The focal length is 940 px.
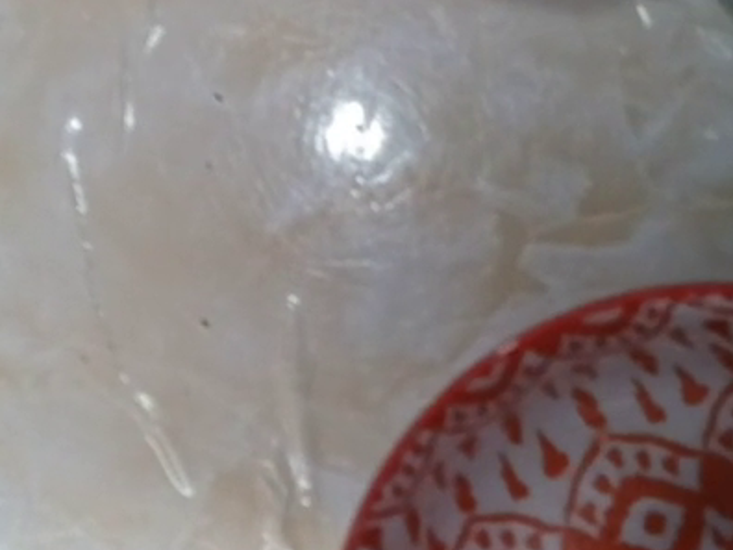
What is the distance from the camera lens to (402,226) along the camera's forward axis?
0.20 metres

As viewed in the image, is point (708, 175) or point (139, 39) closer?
point (708, 175)

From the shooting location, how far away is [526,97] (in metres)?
0.20

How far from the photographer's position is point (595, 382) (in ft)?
0.54

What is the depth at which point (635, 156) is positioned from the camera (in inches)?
7.63

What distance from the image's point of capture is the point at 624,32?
0.642ft

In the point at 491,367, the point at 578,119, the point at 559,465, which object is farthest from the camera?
the point at 578,119

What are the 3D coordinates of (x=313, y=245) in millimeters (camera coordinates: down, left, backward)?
(-6, 11, -203)

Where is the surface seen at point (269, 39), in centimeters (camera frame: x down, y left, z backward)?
(-5.3, 2.2, -20.8)

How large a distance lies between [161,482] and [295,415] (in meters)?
0.03

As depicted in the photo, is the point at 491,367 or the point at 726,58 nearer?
the point at 491,367

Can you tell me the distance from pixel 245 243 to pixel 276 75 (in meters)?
0.04

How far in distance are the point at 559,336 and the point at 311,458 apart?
0.08 meters

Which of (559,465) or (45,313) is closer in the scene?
(559,465)

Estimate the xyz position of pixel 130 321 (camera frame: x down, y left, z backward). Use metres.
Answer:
(0.011, 0.053, -0.208)

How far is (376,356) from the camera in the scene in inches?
7.84

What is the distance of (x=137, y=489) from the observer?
205mm

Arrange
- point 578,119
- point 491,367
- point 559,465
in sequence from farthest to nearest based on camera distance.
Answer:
1. point 578,119
2. point 559,465
3. point 491,367

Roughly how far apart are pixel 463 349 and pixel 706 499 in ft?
0.19

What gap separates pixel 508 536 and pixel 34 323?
116 millimetres

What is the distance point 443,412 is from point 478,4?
0.10 m

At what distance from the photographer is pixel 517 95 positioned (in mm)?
198

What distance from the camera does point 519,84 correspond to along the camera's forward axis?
19.9 centimetres
